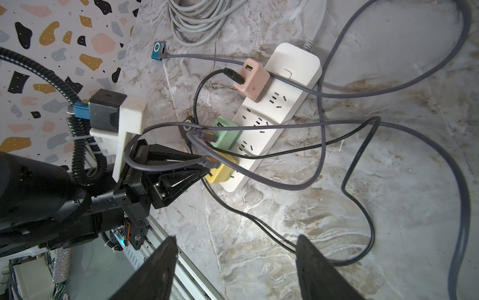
If the image gets a direction arrow showing which way the gripper must move to reach the strip at pixel 292,59, does it point right or left? Answer in JSON.
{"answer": "right"}
With scissors working up from the picture's bottom, which of the green charger at pixel 226,132 or the strip at pixel 292,59 do they reach first? Answer in JSON.
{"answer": "the green charger"}
